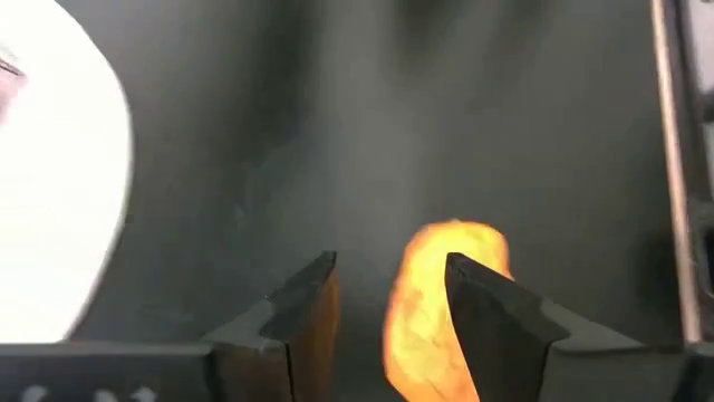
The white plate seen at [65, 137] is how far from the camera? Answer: 9.0 inches
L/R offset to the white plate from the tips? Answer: left: 7.9 inches
